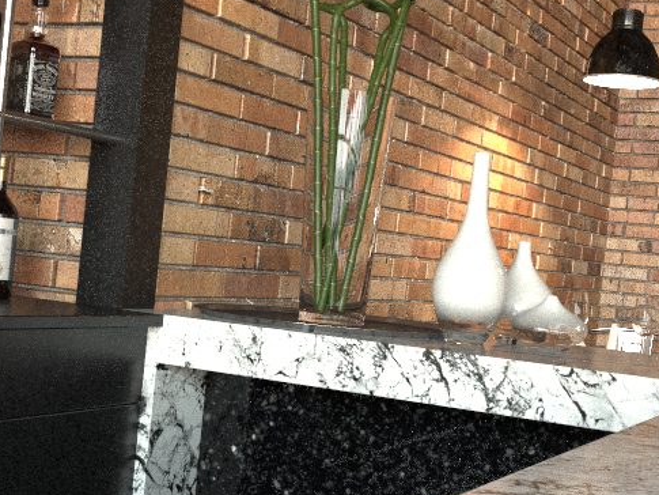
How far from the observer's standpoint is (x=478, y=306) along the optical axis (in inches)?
95.4

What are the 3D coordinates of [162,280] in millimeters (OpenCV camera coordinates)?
(-370, 74, 2676)

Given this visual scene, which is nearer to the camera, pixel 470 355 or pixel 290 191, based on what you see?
pixel 470 355

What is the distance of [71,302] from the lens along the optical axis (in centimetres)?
259

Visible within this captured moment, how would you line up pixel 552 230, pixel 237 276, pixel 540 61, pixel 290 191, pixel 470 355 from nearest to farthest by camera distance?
pixel 470 355 → pixel 237 276 → pixel 290 191 → pixel 540 61 → pixel 552 230

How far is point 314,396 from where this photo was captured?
8.35 ft

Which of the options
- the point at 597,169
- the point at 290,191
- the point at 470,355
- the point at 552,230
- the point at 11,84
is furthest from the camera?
the point at 597,169

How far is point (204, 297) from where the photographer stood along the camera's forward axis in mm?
2853

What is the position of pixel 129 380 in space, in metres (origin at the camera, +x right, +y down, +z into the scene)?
(-0.41, 0.27, 2.46)

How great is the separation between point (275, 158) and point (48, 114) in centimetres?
73

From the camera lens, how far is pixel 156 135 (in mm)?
2594

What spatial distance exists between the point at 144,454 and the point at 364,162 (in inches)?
30.7

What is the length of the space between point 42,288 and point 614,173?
4.21 m

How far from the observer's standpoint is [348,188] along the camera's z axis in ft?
8.65

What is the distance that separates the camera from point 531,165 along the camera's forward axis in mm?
5035

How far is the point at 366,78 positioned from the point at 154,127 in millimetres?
1096

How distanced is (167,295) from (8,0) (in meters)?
0.77

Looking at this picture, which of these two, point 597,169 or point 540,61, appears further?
point 597,169

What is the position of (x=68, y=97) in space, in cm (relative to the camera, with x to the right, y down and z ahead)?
(-57, -33, 263)

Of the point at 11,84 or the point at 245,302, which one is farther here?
the point at 245,302

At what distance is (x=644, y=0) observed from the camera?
20.5 feet

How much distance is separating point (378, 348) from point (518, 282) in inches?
18.6

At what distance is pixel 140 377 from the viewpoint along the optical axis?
249cm
